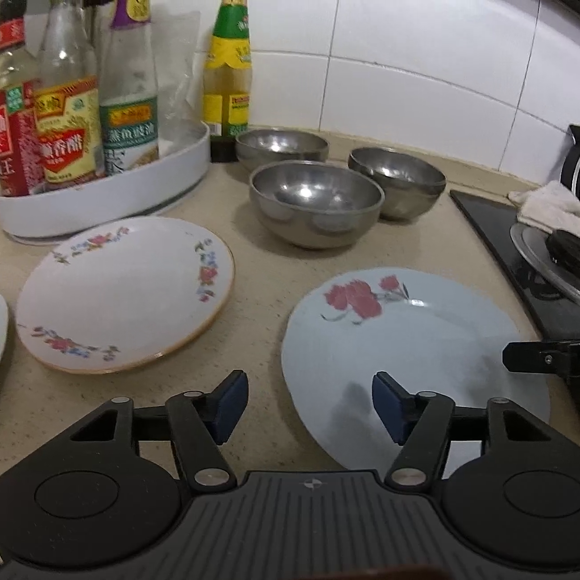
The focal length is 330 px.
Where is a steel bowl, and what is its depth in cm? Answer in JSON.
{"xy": [302, 188], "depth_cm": 30.2}
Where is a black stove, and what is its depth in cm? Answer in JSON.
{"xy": [559, 319], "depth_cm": 25.0}
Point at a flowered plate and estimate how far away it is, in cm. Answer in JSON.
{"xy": [420, 327], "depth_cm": 21.7}
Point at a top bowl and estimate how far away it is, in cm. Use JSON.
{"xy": [252, 155], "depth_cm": 34.3}
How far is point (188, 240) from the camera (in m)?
0.256
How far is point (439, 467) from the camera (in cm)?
6.3
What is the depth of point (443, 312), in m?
0.225
